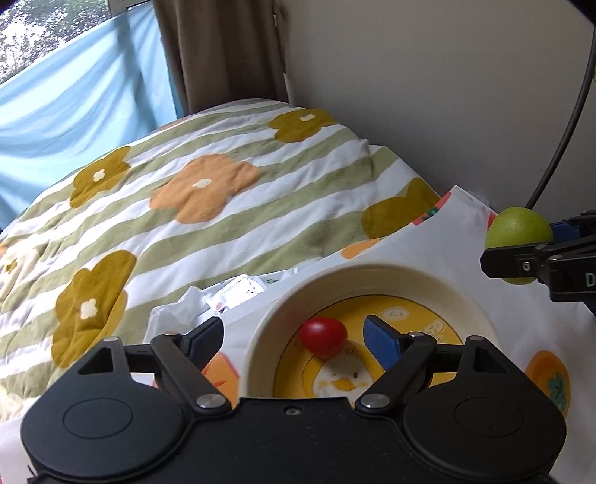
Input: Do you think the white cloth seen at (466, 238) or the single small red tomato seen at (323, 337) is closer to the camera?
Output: single small red tomato
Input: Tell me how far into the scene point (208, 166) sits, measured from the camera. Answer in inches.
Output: 28.5
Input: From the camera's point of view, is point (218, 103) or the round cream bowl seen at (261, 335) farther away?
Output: point (218, 103)
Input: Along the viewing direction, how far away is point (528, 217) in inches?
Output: 5.0
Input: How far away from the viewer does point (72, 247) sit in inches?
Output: 23.2
